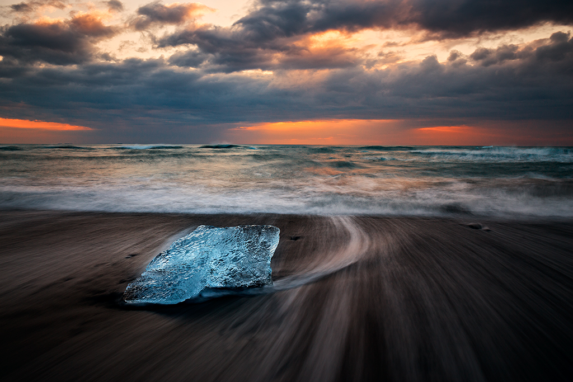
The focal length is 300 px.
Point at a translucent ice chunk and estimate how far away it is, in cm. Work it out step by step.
Position in the image: (207, 264)
Edges: (124, 292), (278, 240)
Apparent size = sqrt((278 - 124)^2 + (292 - 240)^2) = 163 px
Real size: about 70.0 cm
Depth = focal length * real size / apparent size = 300 * 70.0 / 163 = 128.8 cm
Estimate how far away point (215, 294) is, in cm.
123.5
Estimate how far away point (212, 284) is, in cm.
124.6
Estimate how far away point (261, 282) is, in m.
1.257
